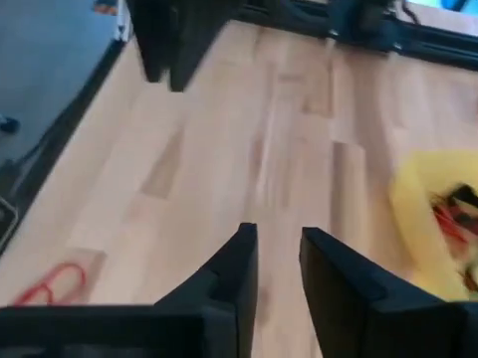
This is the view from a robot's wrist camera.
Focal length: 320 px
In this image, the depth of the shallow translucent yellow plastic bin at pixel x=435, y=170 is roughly 0.37 meters.
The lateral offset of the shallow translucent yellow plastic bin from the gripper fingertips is 0.20 meters right.
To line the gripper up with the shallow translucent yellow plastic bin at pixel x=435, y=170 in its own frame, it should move 0.20 meters right and 0.06 meters down.
